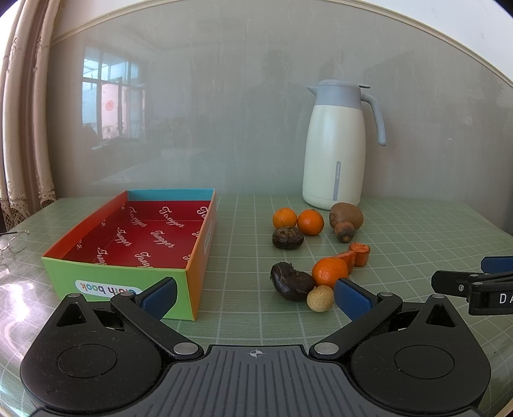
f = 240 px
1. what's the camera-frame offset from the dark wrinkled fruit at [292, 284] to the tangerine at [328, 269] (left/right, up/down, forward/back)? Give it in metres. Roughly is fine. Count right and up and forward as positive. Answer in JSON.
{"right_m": 0.04, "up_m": 0.01, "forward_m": 0.02}
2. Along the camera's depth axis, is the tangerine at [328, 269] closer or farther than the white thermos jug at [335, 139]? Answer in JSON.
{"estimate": "closer"}
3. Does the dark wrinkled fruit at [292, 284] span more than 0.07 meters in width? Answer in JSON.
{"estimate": false}
